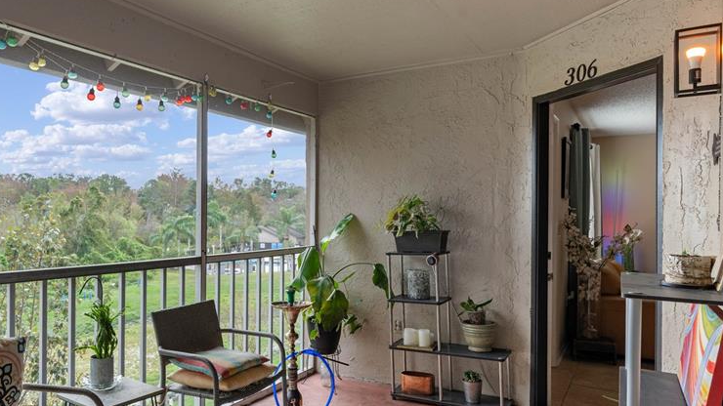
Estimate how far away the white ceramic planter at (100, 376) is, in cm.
224.0
